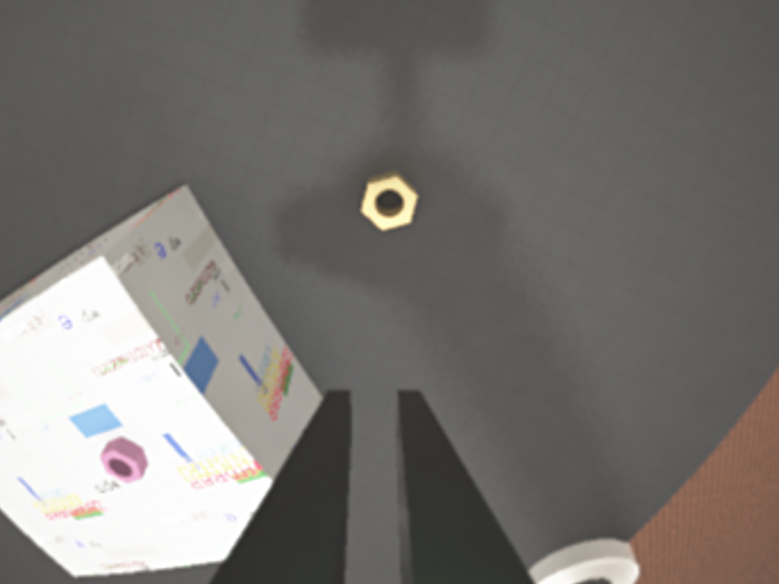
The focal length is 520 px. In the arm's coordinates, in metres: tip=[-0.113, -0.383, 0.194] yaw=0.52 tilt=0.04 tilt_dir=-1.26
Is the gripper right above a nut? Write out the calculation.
Nut: at (389, 214)
Going straight down, the gripper lands at: (377, 244)
Error right in the picture ~ 0.004 m
Error up in the picture ~ 0.016 m
Picture right, in the arm's axes = (cos(yaw), sin(yaw)) = (cos(0.52), sin(0.52)) = (0.868, 0.497)
Picture up, in the arm's axes = (-sin(yaw), cos(yaw)) = (-0.497, 0.868)
Move = error right * picture right + error up * picture up = 0.004 * (0.868, 0.497) + 0.016 * (-0.497, 0.868) = (-0.004, 0.016) m
New position = tip + move = (-0.113, -0.383) + (-0.004, 0.016) = (-0.117, -0.367) m
Length of the move = sqrt((-0.004)**2 + 0.016**2) = 0.016 m
Lined up (within 0.02 m)? 0.016 < 0.02, so yes
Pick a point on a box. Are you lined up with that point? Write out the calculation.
Box: at (135, 376)
Going straight down, the gripper lands at: (377, 244)
Error right in the picture ~ -0.081 m
Error up in the picture ~ -0.016 m
Picture right, in the arm's axes = (cos(yaw), sin(yaw)) = (cos(0.52), sin(0.52)) = (0.868, 0.497)
Picture up, in the arm's axes = (-sin(yaw), cos(yaw)) = (-0.497, 0.868)
Move = error right * picture right + error up * picture up = -0.081 * (0.868, 0.497) + (-0.016) * (-0.497, 0.868) = (-0.062, -0.054) m
New position = tip + move = (-0.113, -0.383) + (-0.062, -0.054) = (-0.175, -0.437) m
Length of the move = sqrt((-0.062)**2 + (-0.054)**2) = 0.082 m
Lined up (within 0.02 m)? 0.082 >= 0.02, so no
